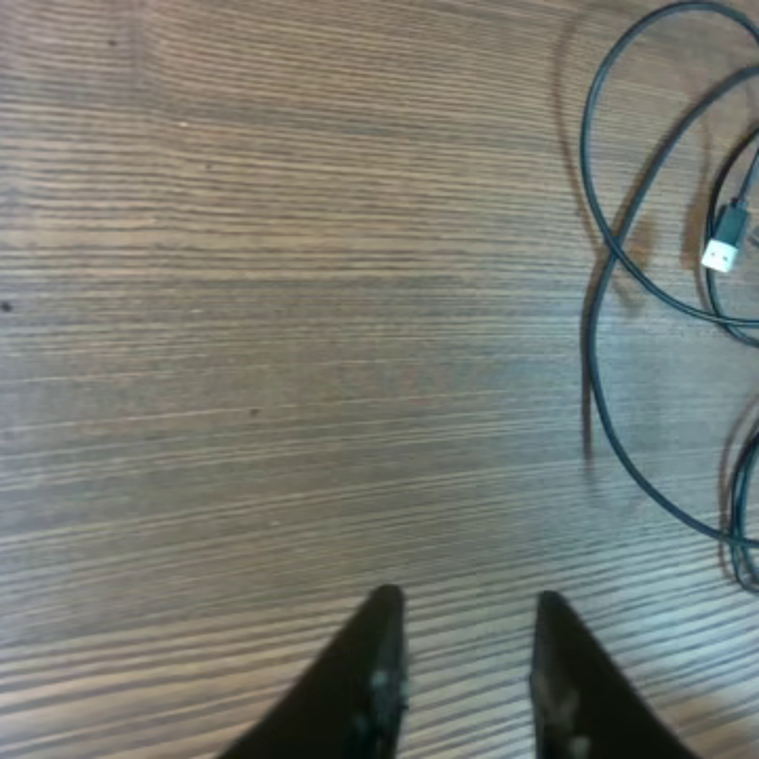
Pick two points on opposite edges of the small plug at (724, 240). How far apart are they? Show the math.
Real span ≈ 3.4 cm
Edge pixels: (713, 269), (739, 205)
Span in the image = √((739 - 713)² + (269 - 205)²) = 69 px
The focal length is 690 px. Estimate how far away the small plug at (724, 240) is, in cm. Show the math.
Distance from the camera = focal length · real span / span in the image = 690 · 3.4 / 69 = 34.0 cm
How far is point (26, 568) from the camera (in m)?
0.218
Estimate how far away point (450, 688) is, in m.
0.296
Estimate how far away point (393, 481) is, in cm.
27.2
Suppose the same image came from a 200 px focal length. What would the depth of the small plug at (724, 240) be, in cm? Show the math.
Distance from the camera = focal length · real span / span in the image = 200 · 3.4 / 69 = 9.9 cm
